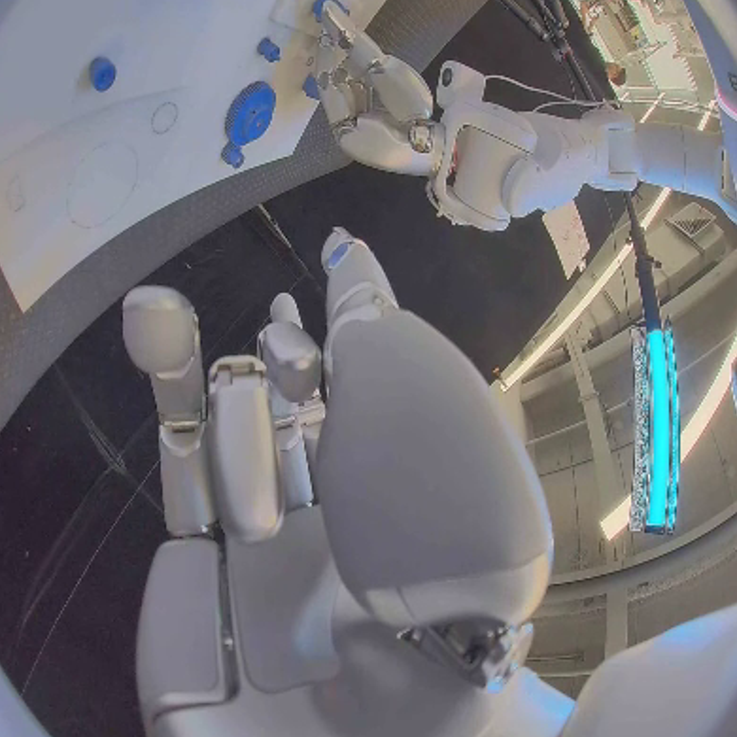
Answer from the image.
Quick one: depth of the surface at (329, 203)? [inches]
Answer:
I'd estimate 35.0in.
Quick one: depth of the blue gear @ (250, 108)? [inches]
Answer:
I'd estimate 7.0in.
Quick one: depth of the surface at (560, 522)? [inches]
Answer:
I'd estimate 81.7in.
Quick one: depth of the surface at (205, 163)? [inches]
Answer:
I'd estimate 7.8in.
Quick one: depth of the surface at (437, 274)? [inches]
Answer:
I'd estimate 39.7in.
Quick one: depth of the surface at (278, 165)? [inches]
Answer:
I'd estimate 13.8in.
